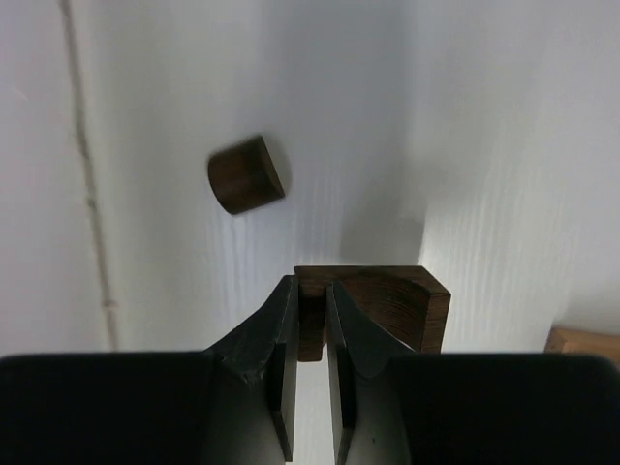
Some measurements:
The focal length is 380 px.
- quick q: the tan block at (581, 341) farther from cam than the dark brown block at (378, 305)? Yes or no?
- yes
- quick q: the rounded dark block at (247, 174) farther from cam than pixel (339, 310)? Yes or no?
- yes
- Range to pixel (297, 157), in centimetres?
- about 19.4cm
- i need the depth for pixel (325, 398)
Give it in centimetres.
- about 23.1cm
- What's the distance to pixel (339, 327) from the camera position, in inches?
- about 3.8in
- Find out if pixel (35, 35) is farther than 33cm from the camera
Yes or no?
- no
